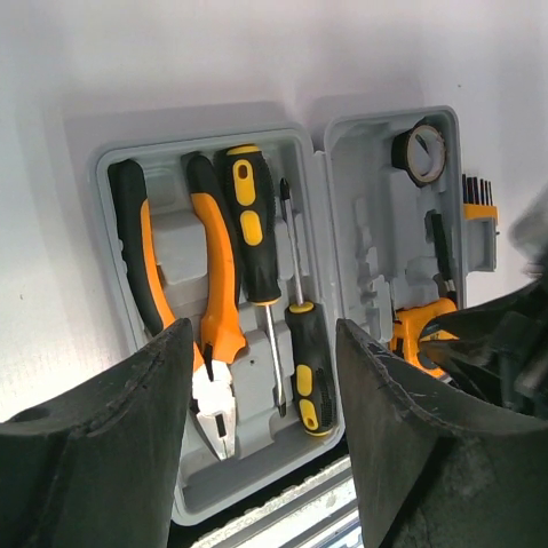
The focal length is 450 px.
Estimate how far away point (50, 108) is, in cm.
19.4
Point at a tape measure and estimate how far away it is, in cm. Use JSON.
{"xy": [418, 149], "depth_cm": 30.0}
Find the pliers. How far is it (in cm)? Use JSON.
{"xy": [222, 336], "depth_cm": 22.8}
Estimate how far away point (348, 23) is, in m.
0.27
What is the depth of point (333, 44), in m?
0.27
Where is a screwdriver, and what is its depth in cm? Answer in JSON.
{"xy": [314, 383], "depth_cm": 26.3}
